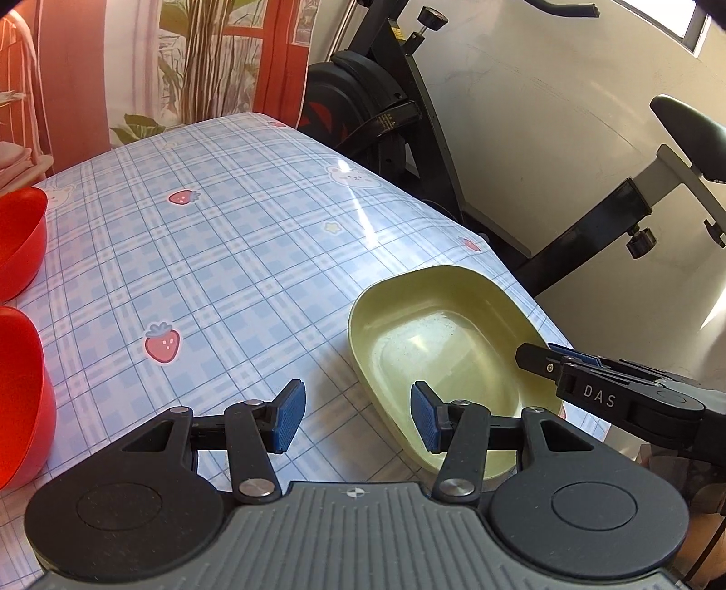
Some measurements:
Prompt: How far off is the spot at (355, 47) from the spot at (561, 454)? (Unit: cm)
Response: 78 centimeters

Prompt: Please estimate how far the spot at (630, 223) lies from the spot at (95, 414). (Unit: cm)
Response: 60 centimeters

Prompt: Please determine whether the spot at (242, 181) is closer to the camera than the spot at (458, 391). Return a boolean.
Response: False

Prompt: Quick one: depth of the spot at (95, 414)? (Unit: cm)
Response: 14 centimeters

